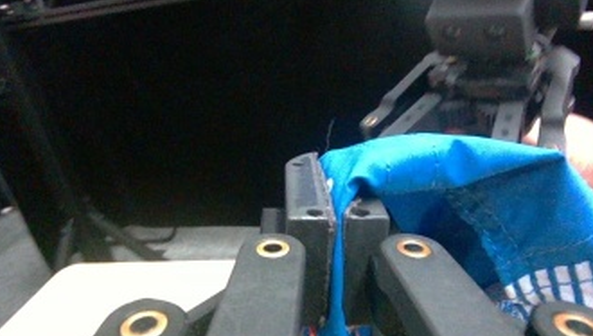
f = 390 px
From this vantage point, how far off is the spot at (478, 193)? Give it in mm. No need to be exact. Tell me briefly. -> That's 97mm.
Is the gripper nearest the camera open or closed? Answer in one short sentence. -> It is closed, with its fingers pinched together.
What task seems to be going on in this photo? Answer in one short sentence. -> A robot seems to be handling a piece of blue fabric.
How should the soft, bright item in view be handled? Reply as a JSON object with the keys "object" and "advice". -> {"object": "blue fabric", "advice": "Hold it firmly by an edge and move slowly so it does not snag or bunch up."}
